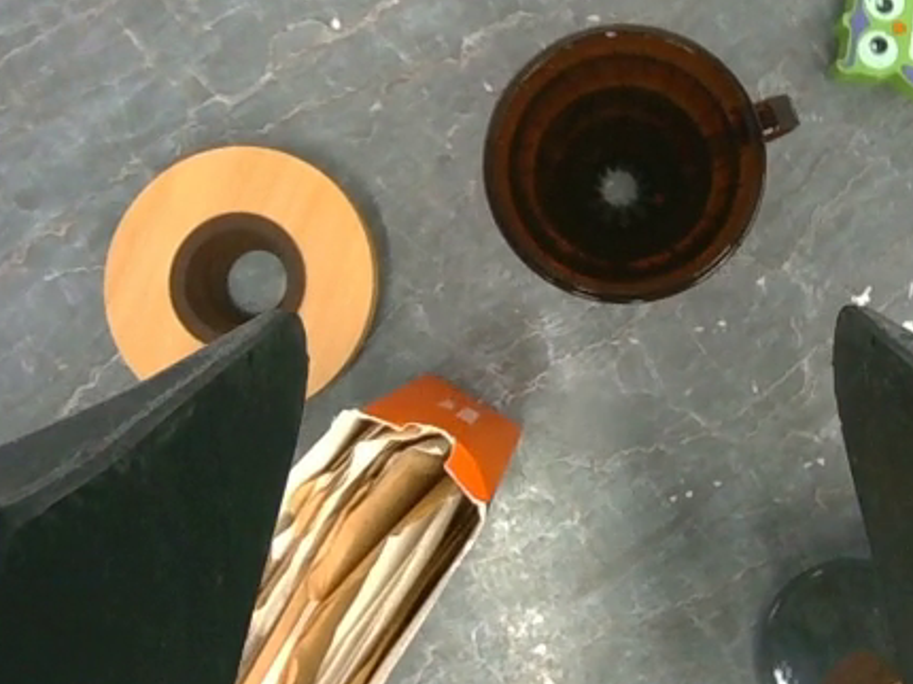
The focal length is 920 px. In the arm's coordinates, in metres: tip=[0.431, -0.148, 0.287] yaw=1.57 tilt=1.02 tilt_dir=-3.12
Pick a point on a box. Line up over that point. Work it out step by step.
Box: at (395, 476)
Going straight down, the gripper lands at: (597, 337)
Offset right in the picture ~ -0.064 m
Offset up in the picture ~ -0.045 m
Picture right, in the arm's axes = (cos(yaw), sin(yaw)) = (cos(1.57), sin(1.57)) = (0.001, 1.000)
Picture up, in the arm's axes = (-sin(yaw), cos(yaw)) = (-1.000, 0.001)
Move = offset right * picture right + offset up * picture up = -0.064 * (0.001, 1.000) + (-0.045) * (-1.000, 0.001) = (0.045, -0.064) m
New position = tip + move = (0.431, -0.148) + (0.045, -0.064) = (0.476, -0.212) m
Distance to move = sqrt(0.045**2 + (-0.064)**2) = 0.078 m
Already lined up (within 0.02 m)? 0.078 >= 0.02, so no
